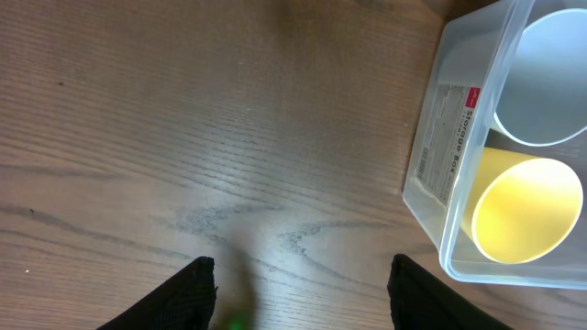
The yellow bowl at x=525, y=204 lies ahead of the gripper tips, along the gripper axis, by 116 millimetres.
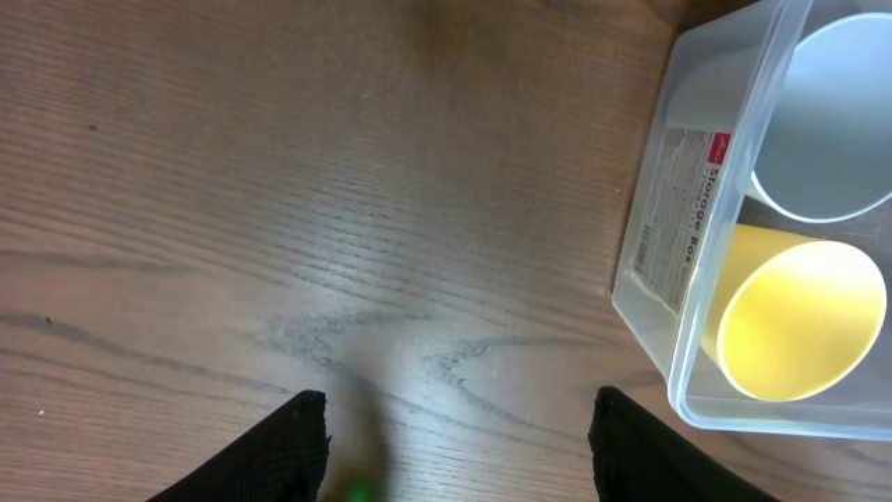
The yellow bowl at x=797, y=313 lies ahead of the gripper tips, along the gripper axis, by 116 millimetres.
